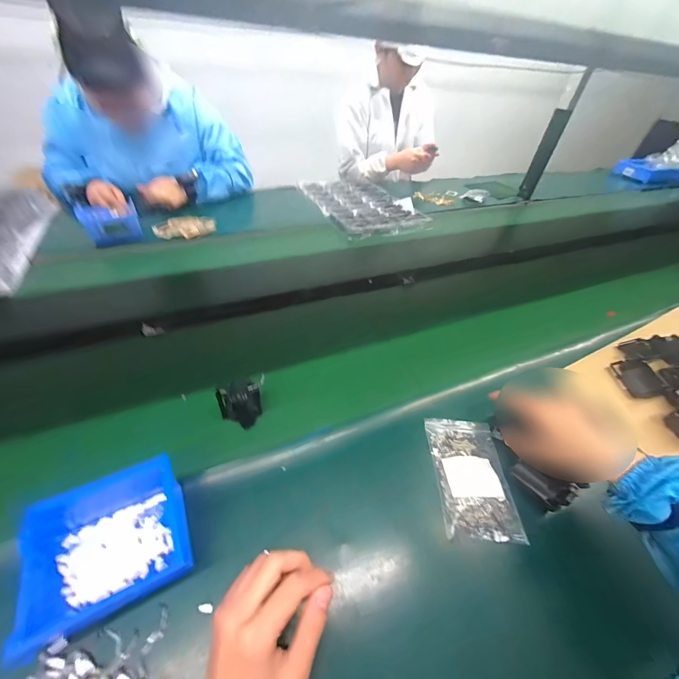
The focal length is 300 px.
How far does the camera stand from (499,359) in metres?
1.01

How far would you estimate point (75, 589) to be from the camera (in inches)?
11.14

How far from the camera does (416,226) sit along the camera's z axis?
0.92m

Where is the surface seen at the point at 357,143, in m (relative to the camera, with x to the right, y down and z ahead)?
(0.077, -0.844, 1.278)

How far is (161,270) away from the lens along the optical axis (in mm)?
805

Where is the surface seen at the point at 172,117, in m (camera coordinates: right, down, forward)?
(-0.517, -0.685, 0.916)

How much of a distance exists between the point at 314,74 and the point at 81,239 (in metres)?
1.02

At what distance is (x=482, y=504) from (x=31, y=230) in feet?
3.63

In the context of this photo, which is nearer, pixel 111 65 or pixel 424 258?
pixel 111 65

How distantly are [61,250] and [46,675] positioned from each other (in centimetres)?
79.4

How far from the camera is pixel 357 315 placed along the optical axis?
0.59 meters

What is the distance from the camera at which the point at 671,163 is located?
4.737ft

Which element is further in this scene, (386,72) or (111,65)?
(386,72)

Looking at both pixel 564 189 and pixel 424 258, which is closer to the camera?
pixel 424 258

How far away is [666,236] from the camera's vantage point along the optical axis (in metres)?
1.06

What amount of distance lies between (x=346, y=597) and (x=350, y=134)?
148.5 cm

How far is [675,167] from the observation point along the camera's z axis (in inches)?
57.03

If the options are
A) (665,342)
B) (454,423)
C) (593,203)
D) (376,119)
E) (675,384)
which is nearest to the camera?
(454,423)

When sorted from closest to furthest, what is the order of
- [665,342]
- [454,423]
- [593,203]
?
[454,423] → [665,342] → [593,203]

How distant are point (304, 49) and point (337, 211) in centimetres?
67.4

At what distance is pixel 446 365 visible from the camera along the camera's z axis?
3.574 ft

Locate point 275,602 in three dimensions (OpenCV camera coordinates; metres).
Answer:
(-0.051, 0.210, 0.238)

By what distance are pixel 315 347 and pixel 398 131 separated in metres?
1.26
